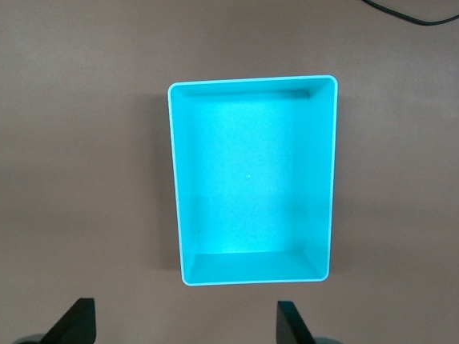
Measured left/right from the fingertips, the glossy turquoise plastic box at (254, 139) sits 9 cm right.
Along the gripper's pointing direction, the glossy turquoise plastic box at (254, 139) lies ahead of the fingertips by 41 cm.
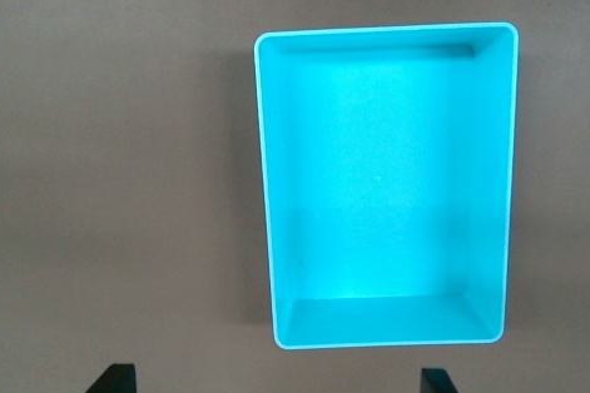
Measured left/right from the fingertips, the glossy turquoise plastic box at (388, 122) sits 10 cm right.
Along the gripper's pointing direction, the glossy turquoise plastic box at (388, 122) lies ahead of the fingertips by 41 cm.
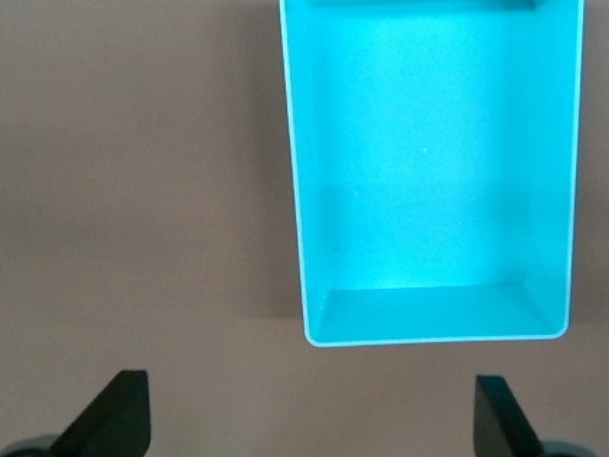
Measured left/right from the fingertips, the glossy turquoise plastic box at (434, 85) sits 9 cm right.
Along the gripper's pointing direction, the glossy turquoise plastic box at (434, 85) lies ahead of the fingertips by 41 cm.
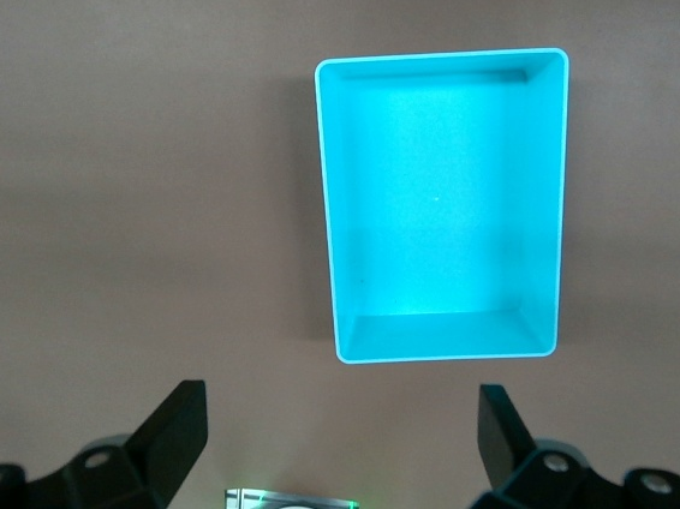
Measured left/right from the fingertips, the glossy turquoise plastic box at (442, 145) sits 9 cm right.
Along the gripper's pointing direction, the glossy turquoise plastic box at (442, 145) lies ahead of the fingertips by 41 cm.
